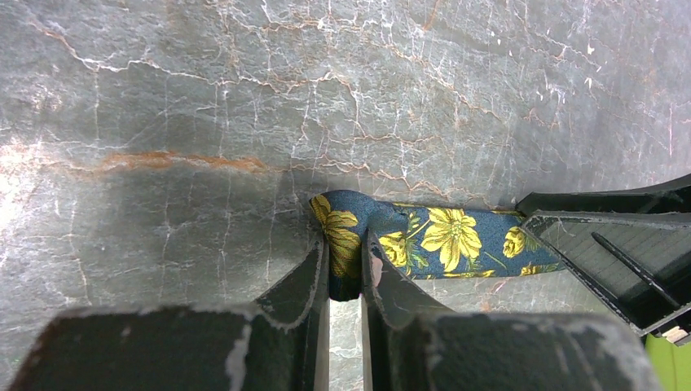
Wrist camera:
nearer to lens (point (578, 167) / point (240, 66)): point (240, 66)
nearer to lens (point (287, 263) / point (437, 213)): point (287, 263)
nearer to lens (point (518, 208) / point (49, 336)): point (49, 336)
